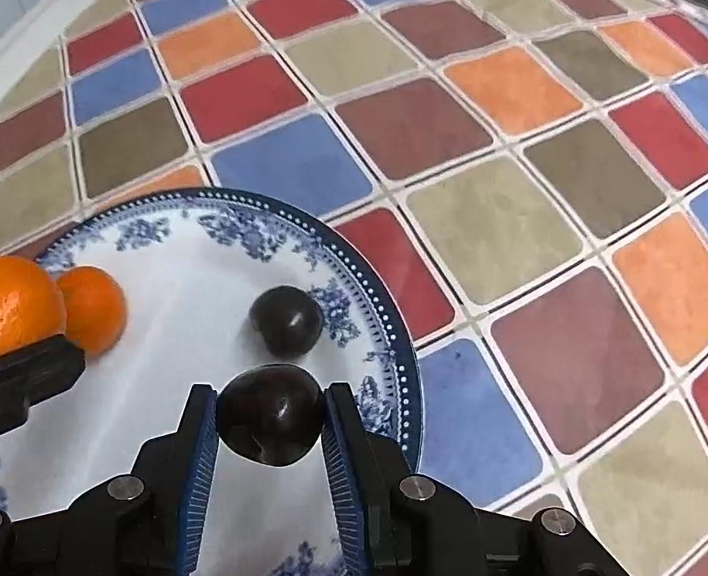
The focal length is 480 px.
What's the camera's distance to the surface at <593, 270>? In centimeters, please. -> roughly 21.2 centimeters
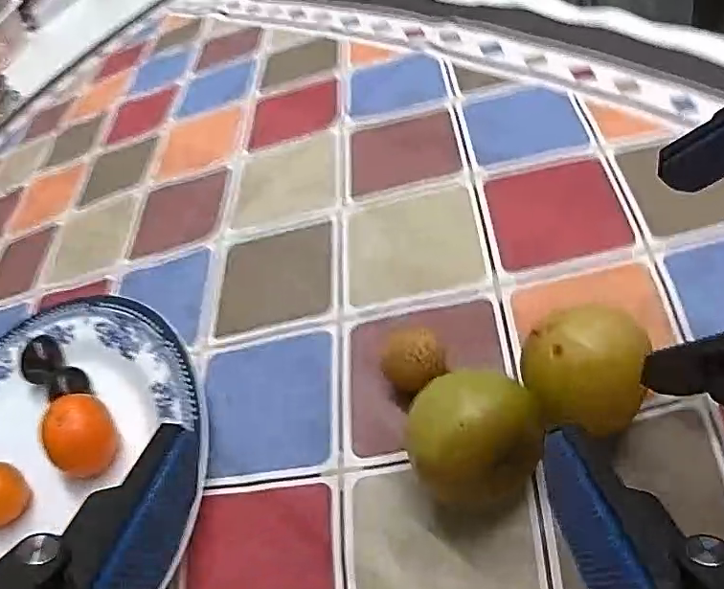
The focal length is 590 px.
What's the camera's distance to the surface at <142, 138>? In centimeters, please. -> roughly 45.2 centimeters
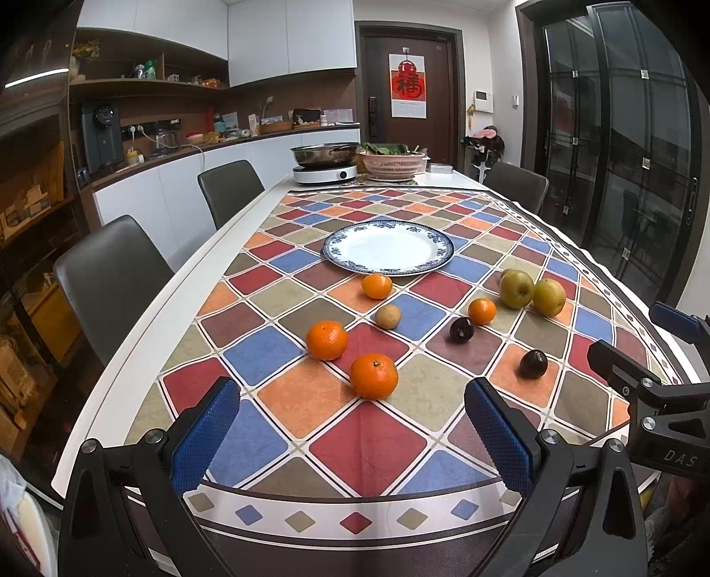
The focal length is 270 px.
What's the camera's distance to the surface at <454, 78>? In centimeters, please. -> roughly 177.2 centimeters
